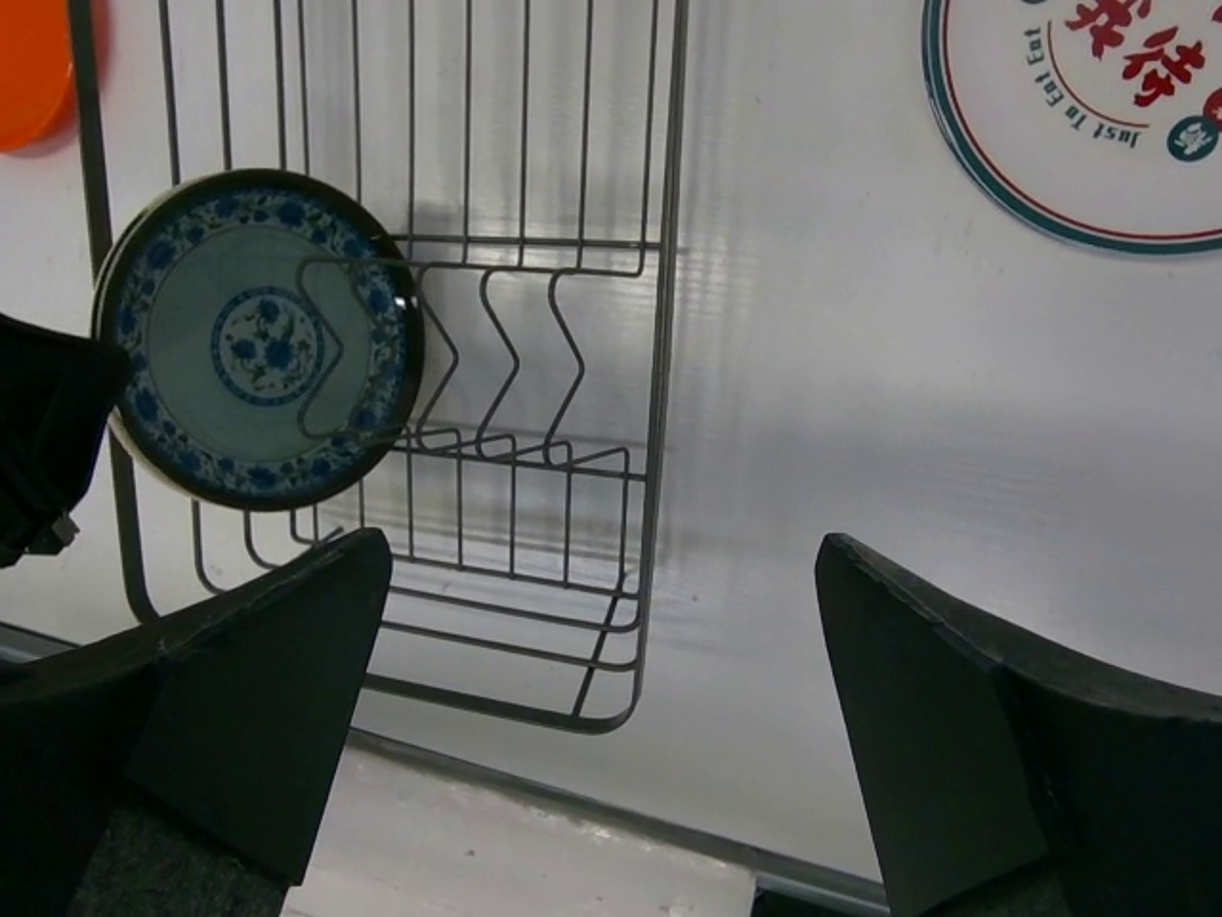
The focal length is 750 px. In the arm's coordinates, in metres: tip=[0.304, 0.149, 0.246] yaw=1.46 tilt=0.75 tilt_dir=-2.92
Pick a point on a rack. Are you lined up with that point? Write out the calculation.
Rack: at (659, 383)
Where the gripper would land if it went straight down: (754, 419)
Gap right in the image: about -0.047 m
Gap up in the image: about 0.016 m
Image right, in the arm's axes = (cos(yaw), sin(yaw)) = (cos(1.46), sin(1.46)) = (0.111, 0.994)
Image up, in the arm's axes = (-sin(yaw), cos(yaw)) = (-0.994, 0.111)
Move = gap right * image right + gap up * image up = -0.047 * (0.111, 0.994) + 0.016 * (-0.994, 0.111) = (-0.021, -0.045) m
Target = tip + move = (0.304, 0.149) + (-0.021, -0.045) = (0.283, 0.104) m
Distance to move = sqrt((-0.021)^2 + (-0.045)^2) = 0.050 m
Lined up (within 0.02 m)? 0.050 >= 0.02, so no
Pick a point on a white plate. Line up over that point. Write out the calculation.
White plate: at (1089, 115)
Where the gripper would land if it went straight down: (754, 419)
Gap right in the image: about 0.131 m
Gap up in the image: about 0.128 m
Image right, in the arm's axes = (cos(yaw), sin(yaw)) = (cos(1.46), sin(1.46)) = (0.111, 0.994)
Image up, in the arm's axes = (-sin(yaw), cos(yaw)) = (-0.994, 0.111)
Move = gap right * image right + gap up * image up = 0.131 * (0.111, 0.994) + 0.128 * (-0.994, 0.111) = (-0.113, 0.144) m
Target = tip + move = (0.304, 0.149) + (-0.113, 0.144) = (0.191, 0.293) m
Distance to move = sqrt((-0.113)^2 + 0.144^2) = 0.183 m
Lined up to begin with (within 0.02 m)? 0.183 >= 0.02, so no
